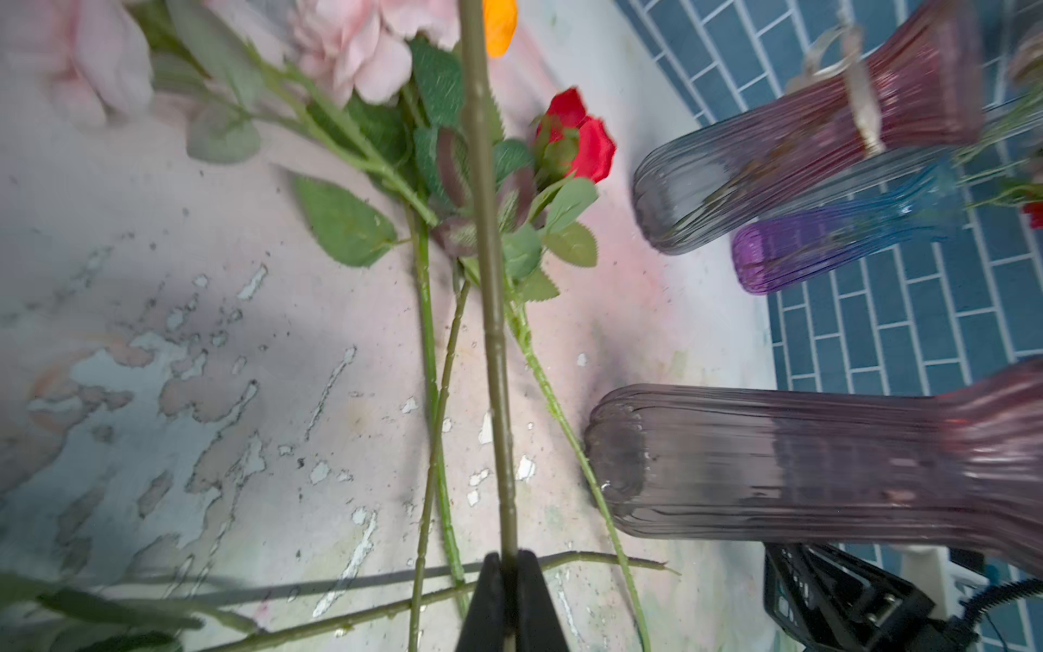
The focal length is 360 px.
### Which side of the leaf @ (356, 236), right or left as the camera sees it, would you poke so that it slides closer to the pink rose @ (77, 42)?
right

### To put the leaf at the image centre by sliding the object itself, should it move right or left?
right

### Ranked by vertical place in the image, with rank 1 nearest the top edge, which of the leaf or the pink rose @ (77, 42) has the higher-numbered rank?
the leaf

### If a loop walks image rows from top to bottom, which of the pink rose @ (77, 42) or the leaf does it hit first?
the pink rose

### To stretch a string straight from the camera to one object, which needs the longer string, the pink rose @ (77, 42) or the leaf?
the leaf

